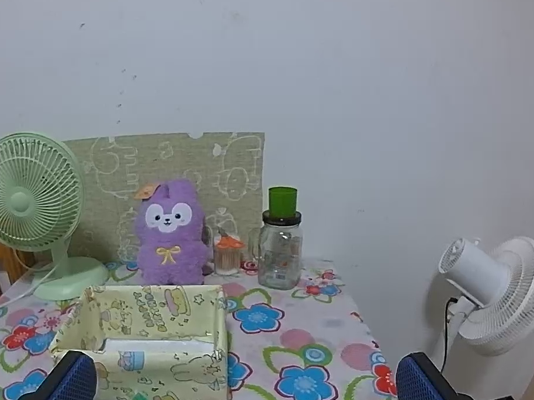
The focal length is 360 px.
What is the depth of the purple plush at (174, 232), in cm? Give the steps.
Real span ≈ 12.8 cm
Edge pixels: (137, 235), (202, 230)
Apparent span = sqrt((202 - 137)^2 + (235 - 230)^2) = 65 px
Depth = focal length * real span / apparent span = 360 * 12.8 / 65 = 70.9 cm
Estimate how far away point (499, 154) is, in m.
0.73
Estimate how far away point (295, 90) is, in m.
0.68
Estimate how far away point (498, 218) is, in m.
0.79
